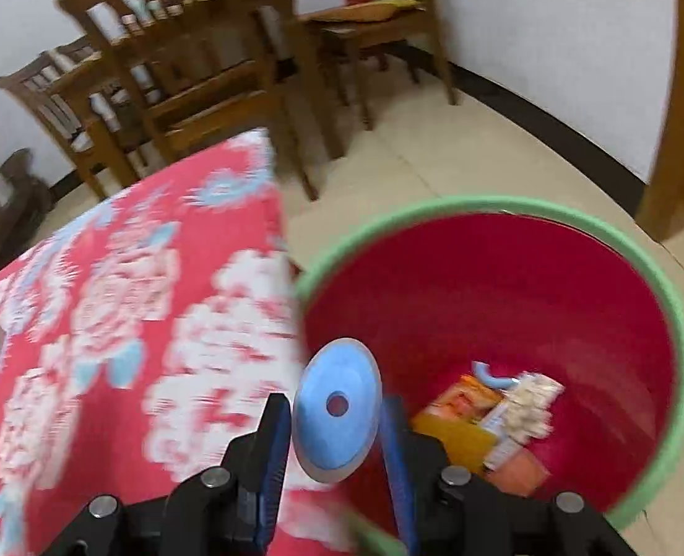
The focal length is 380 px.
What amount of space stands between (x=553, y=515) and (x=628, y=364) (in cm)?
21.4

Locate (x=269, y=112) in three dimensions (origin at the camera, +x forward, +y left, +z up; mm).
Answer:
(979, 198, 464)

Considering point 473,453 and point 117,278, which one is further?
point 473,453

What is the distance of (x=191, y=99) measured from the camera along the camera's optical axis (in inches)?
34.78

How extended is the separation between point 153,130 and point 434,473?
1089mm

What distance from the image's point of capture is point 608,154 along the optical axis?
86.7 cm

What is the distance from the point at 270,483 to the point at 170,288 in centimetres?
20.3

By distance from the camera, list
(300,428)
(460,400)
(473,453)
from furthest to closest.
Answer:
(460,400)
(473,453)
(300,428)

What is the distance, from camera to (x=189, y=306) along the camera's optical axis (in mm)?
231

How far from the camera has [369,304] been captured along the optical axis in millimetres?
291

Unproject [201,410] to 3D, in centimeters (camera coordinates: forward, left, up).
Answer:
(17.8, 7.2, -6.7)

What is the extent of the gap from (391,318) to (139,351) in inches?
7.74

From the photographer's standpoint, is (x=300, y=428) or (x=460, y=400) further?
(x=460, y=400)

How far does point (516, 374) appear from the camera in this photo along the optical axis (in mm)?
372

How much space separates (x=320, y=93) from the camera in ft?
3.779

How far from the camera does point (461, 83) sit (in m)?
1.493

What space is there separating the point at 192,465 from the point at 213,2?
1014 millimetres

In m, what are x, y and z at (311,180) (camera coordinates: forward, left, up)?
(1.301, 0.107, 0.342)

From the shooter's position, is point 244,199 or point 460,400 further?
point 460,400

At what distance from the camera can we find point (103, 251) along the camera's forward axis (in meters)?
0.318

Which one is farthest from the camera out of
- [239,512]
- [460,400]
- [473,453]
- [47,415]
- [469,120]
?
[469,120]

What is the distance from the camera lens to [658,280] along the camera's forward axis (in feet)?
0.531

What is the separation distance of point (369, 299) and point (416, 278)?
4.3cm
